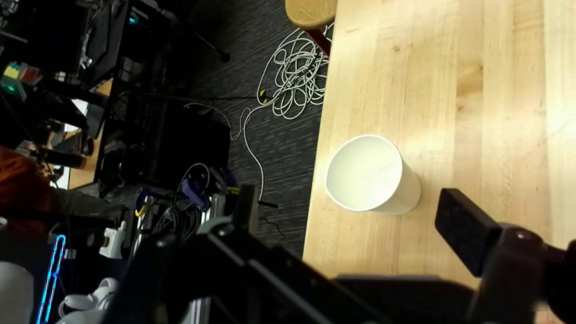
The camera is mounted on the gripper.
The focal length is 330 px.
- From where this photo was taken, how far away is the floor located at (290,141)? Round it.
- ~1.98m
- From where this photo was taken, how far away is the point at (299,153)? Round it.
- ~1.91m
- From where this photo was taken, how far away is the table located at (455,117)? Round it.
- ~0.37m
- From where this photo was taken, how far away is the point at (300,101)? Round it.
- ~2.03m
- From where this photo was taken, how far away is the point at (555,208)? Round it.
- ~0.29m
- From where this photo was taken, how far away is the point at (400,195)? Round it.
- ~0.31m
